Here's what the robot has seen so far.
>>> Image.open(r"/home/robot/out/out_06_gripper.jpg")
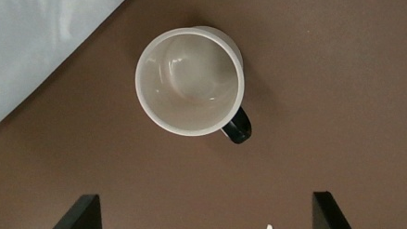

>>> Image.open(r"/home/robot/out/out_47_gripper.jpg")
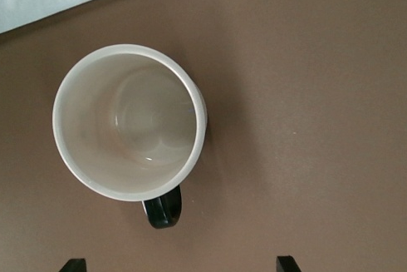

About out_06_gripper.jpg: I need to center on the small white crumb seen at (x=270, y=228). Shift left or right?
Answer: For alignment with the small white crumb seen at (x=270, y=228), the direction of travel is right.
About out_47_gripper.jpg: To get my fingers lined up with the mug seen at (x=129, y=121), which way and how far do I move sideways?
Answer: The horizontal offset in the image from the tool tip to the mug seen at (x=129, y=121) is 0.054 metres to the left.
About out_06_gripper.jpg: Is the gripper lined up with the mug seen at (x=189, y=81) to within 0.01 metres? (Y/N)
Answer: N
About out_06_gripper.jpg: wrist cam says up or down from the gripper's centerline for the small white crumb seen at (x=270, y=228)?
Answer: To aim directly at the small white crumb seen at (x=270, y=228), the end effector must shift, in its own camera frame, down.
